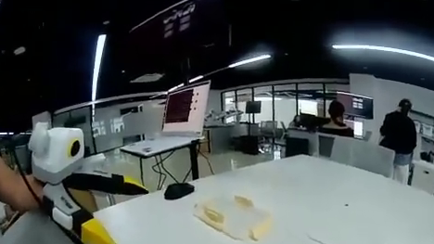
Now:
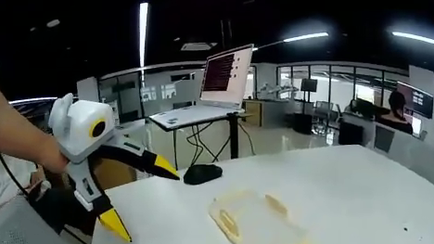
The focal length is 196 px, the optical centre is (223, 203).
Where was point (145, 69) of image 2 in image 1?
[96, 102]
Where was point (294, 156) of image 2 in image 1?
[248, 170]
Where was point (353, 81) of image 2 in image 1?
[296, 97]
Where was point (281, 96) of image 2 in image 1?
[227, 120]
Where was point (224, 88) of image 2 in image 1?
[186, 119]
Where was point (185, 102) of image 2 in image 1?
[135, 135]
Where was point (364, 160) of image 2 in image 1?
[312, 165]
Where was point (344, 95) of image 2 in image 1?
[287, 111]
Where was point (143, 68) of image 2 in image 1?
[94, 102]
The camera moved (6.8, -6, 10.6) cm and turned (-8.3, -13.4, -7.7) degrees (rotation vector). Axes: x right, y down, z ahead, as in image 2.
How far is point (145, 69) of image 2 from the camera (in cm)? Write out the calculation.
Match in image 1: (96, 102)
Lens distortion: too large to triangulate
Depth by eye ≈ 438.1 cm
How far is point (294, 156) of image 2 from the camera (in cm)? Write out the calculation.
Match in image 1: (248, 170)
Lens distortion: too large to triangulate
Depth by eye ≈ 62.1 cm
